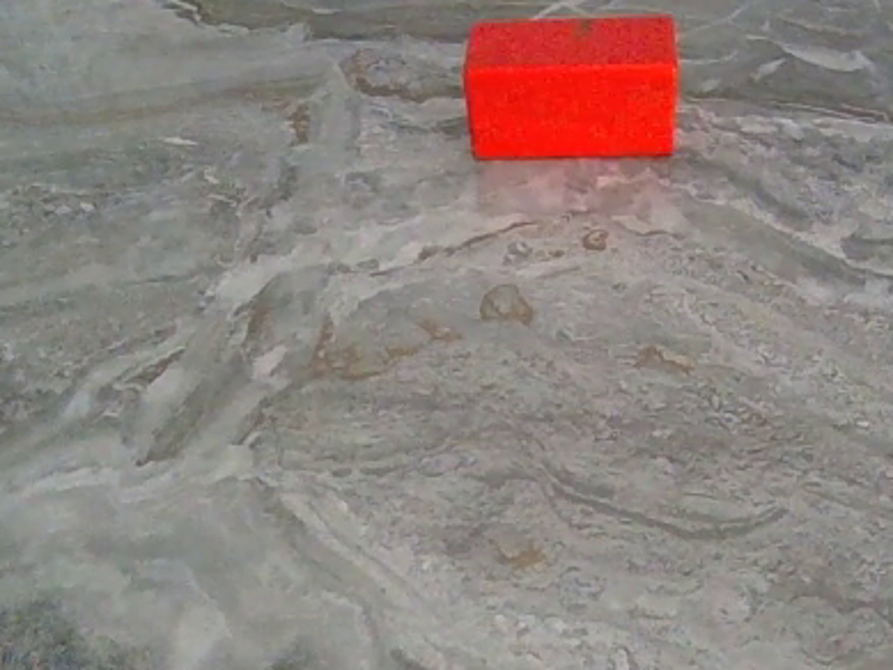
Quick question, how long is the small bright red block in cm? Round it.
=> ~6cm.
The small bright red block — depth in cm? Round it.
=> ~25cm.
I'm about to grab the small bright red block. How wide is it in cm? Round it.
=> ~4cm.
